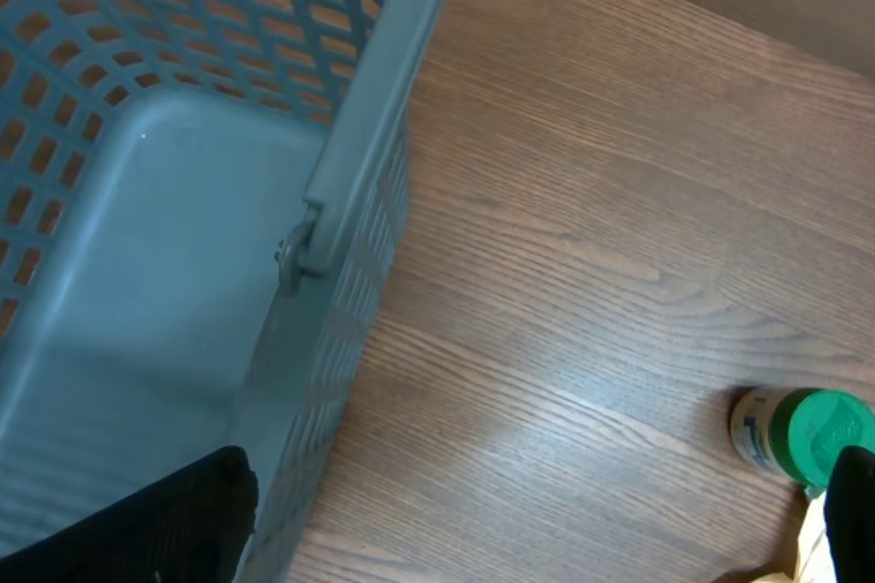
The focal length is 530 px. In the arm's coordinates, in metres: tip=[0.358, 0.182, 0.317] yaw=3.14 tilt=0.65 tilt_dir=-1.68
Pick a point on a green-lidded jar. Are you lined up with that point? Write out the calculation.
Green-lidded jar: at (794, 423)
Spot straight below the gripper: (476, 412)
Gap right in the image ≈ 0.174 m
Gap up in the image ≈ 0.000 m
Image right, in the arm's axes = (cos(yaw), sin(yaw)) = (cos(3.14), sin(3.14)) = (-1.000, 0.002)
Image up, in the arm's axes = (-sin(yaw), cos(yaw)) = (-0.002, -1.000)
Move = gap right × image right + gap up × image up = 0.174 × (-1.000, 0.002) + 0.000 × (-0.002, -1.000) = (-0.174, 0.000) m
Target = tip + move = (0.358, 0.182) + (-0.174, 0.000) = (0.184, 0.182) m
Distance to move = √((-0.174)² + 0.000²) = 0.174 m
Lined up (within 0.02 m)? 0.174 ≥ 0.02, so no
